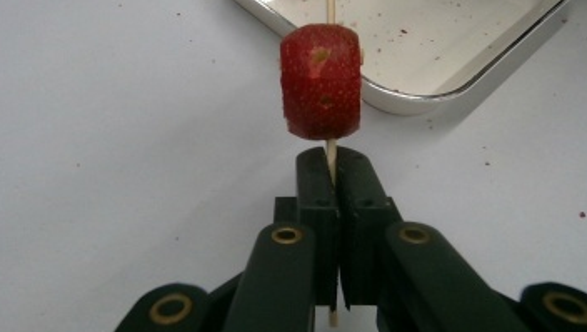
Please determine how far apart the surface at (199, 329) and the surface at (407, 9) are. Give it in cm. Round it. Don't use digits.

Eighteen centimetres

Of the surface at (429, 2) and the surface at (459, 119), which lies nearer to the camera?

The surface at (459, 119)

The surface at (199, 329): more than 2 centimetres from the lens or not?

Yes

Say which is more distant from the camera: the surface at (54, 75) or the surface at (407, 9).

The surface at (407, 9)

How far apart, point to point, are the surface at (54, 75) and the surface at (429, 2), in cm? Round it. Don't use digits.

Nineteen centimetres

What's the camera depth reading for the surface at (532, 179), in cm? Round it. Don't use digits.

Fourteen centimetres

